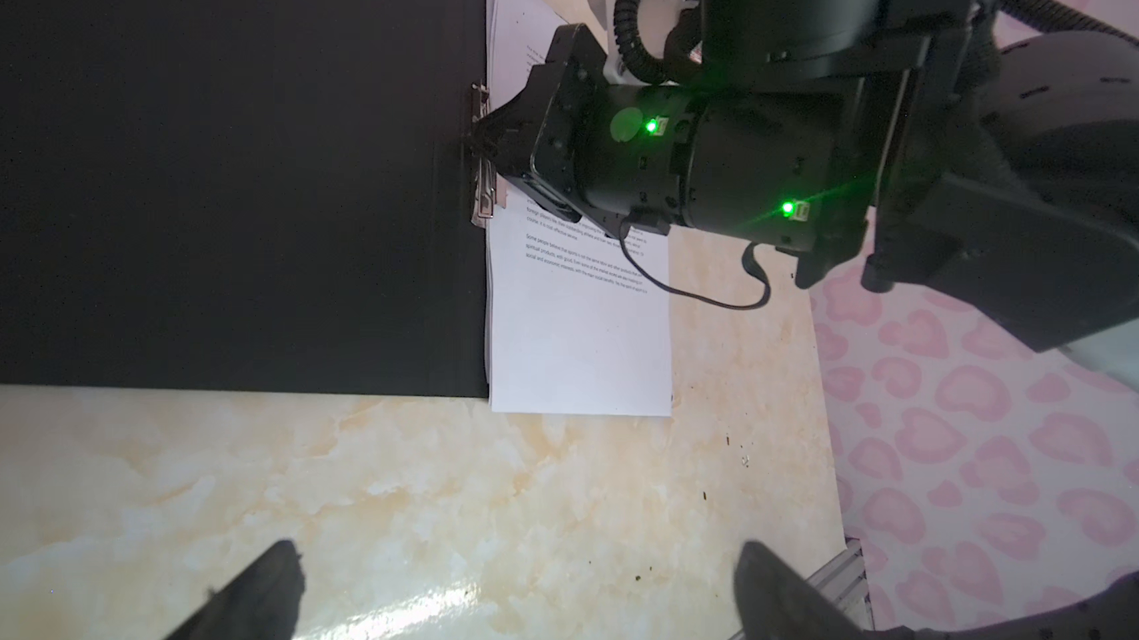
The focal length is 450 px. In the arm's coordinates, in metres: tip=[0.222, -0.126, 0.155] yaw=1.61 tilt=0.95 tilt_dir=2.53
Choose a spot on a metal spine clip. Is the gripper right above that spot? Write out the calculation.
Metal spine clip: pixel (482, 190)
Going straight down, the gripper lands at: (297, 497)
Offset right in the image ≈ 0.094 m
Offset up in the image ≈ 0.171 m
Image right, in the arm's axes = (cos(yaw), sin(yaw)) = (cos(1.61), sin(1.61)) = (-0.039, 0.999)
Image up, in the arm's axes = (-sin(yaw), cos(yaw)) = (-0.999, -0.039)
Move = offset right × image right + offset up × image up = 0.094 × (-0.039, 0.999) + 0.171 × (-0.999, -0.039) = (-0.174, 0.087) m
Goal = tip + move = (0.222, -0.126) + (-0.174, 0.087) = (0.048, -0.039) m
Distance to move = √((-0.174)² + 0.087²) = 0.195 m
Lined up (within 0.02 m)? 0.195 ≥ 0.02, so no
